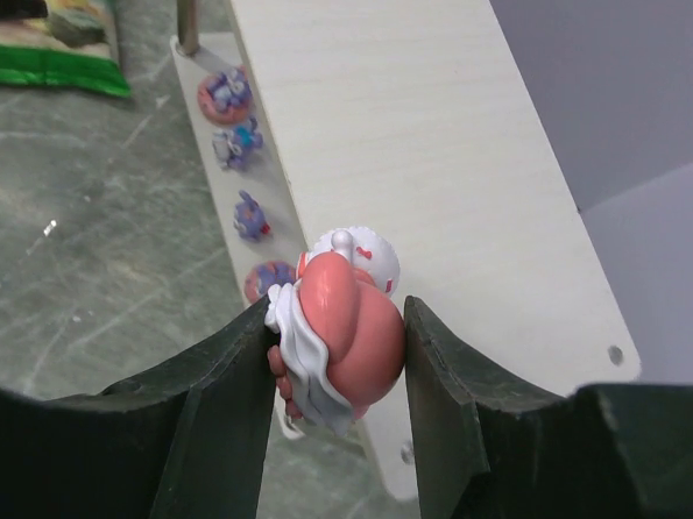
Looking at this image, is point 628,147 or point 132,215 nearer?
point 132,215

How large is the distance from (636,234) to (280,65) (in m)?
0.590

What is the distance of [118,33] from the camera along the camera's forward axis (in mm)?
610

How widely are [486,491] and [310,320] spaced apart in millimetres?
70

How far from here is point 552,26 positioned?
571 mm

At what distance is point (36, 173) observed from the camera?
0.538 m

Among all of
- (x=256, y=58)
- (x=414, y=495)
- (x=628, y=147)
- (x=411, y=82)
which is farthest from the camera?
(x=628, y=147)

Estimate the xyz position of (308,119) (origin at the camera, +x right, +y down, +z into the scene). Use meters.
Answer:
(-0.023, -0.083, 0.269)

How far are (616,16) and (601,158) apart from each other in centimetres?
22.7

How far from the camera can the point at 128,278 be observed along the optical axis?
1.775 ft

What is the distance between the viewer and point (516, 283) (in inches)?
11.30

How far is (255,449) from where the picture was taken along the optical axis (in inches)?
4.48

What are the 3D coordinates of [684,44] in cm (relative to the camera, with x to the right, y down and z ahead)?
(39.2, -24.9, 51.1)

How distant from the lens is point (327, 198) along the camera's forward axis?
26.0 cm

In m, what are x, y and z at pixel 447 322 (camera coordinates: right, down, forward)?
(0.059, 0.037, 0.265)

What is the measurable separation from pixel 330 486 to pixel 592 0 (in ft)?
2.160

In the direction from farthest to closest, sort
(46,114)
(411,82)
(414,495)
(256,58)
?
(46,114), (411,82), (256,58), (414,495)

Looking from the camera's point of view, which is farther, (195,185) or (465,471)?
(195,185)

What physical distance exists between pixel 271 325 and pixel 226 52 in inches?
21.63

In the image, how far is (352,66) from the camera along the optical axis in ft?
0.946

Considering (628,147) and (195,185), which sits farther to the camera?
(628,147)

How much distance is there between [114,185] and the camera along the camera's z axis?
562 millimetres

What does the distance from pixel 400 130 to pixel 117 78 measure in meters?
0.434
